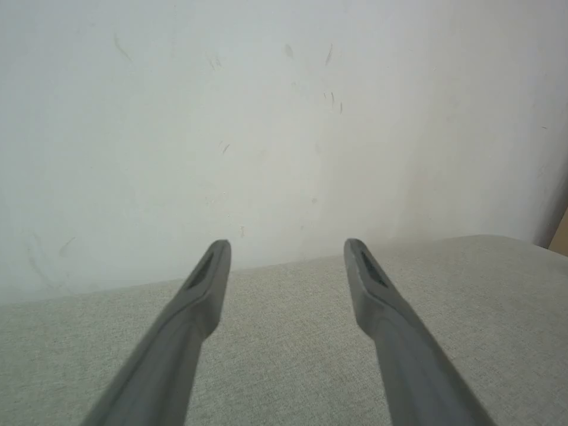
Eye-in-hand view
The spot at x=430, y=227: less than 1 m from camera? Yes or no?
yes
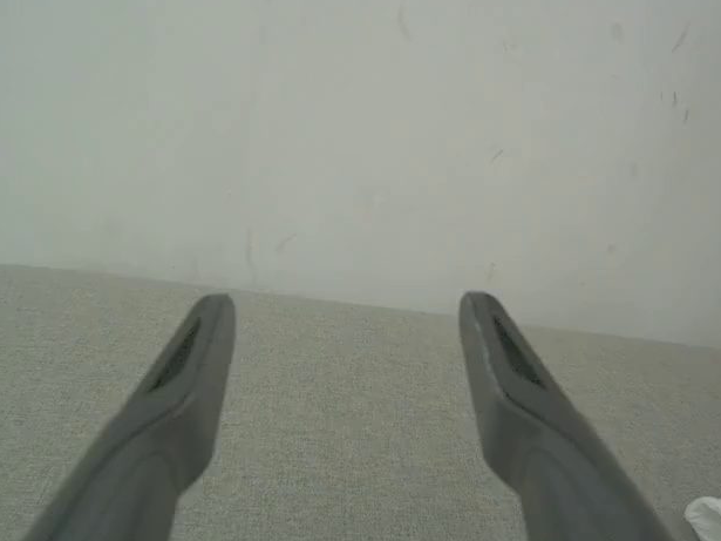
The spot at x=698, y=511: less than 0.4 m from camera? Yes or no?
yes
